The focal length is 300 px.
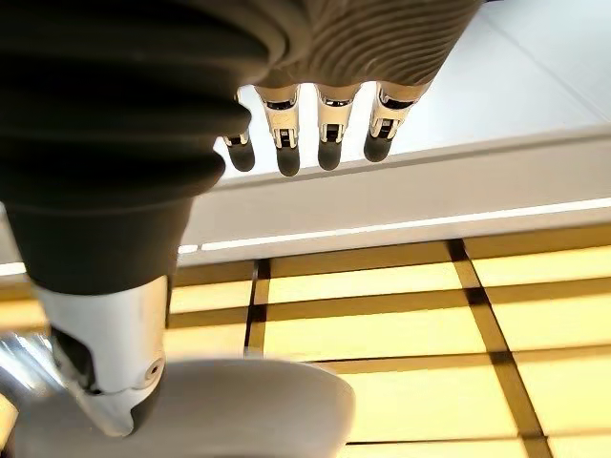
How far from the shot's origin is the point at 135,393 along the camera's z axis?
95 mm

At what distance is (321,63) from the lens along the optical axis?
8.0 centimetres

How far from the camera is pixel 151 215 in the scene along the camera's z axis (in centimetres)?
6.5

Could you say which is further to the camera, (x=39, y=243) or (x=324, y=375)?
(x=324, y=375)

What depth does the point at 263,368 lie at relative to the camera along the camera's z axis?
167 millimetres

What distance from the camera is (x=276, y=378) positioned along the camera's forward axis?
164 millimetres

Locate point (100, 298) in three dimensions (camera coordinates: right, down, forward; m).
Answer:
(-0.044, 0.013, 0.070)

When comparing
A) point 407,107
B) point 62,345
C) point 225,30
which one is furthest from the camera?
point 407,107

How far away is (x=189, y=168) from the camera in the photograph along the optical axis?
6.5 cm

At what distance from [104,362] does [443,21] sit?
120 mm

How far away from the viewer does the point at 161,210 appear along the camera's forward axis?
0.07 metres

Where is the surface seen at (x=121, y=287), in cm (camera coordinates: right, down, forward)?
(-4.0, 1.0, 7.2)

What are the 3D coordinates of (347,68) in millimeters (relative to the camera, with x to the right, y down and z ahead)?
(15, -47, 80)

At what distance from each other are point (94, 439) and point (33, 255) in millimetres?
119

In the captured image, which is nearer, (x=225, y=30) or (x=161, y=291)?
(x=225, y=30)

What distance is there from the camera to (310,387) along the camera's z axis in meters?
0.16

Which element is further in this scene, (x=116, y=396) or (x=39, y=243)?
(x=116, y=396)

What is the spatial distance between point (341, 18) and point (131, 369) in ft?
0.34

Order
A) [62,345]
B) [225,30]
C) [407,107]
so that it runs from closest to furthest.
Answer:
[225,30]
[62,345]
[407,107]

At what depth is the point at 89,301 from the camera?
0.231 ft

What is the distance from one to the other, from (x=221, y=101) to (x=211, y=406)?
0.478 ft

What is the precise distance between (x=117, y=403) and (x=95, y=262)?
0.174ft

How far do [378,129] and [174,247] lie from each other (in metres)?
0.13
